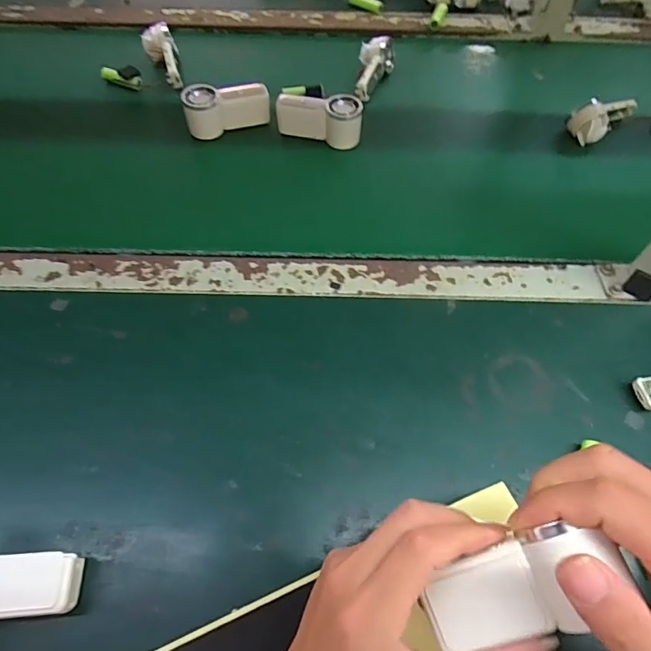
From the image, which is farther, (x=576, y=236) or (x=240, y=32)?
(x=240, y=32)

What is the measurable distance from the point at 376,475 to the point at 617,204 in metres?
0.455

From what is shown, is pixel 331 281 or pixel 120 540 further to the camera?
pixel 331 281

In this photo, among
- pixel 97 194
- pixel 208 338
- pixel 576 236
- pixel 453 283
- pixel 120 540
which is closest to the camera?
pixel 120 540

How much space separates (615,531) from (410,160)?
20.82 inches

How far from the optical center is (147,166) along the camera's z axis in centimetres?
54.3

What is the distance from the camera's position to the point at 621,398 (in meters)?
0.376

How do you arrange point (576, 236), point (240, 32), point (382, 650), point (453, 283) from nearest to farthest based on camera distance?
point (382, 650)
point (453, 283)
point (576, 236)
point (240, 32)

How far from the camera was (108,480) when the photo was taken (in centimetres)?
33.3

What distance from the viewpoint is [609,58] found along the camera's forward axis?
667 mm

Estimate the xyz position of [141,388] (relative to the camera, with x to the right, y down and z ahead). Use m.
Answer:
(-0.145, 0.050, 0.371)

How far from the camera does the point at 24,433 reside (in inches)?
13.66

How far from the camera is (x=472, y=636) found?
0.218m

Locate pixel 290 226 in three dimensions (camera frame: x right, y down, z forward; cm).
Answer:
(-4.7, -13.4, 63.2)

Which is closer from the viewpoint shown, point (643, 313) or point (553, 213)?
point (643, 313)

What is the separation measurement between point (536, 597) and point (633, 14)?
84.4 cm

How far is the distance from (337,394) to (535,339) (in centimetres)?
17.6

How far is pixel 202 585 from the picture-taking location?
30.3 centimetres

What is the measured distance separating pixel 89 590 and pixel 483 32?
2.555 feet

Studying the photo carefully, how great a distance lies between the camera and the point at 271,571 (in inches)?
12.15

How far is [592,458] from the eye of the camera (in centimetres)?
21.8

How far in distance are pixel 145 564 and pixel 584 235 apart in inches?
23.41

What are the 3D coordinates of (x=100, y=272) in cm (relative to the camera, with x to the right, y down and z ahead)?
(-20.5, -4.9, 42.7)
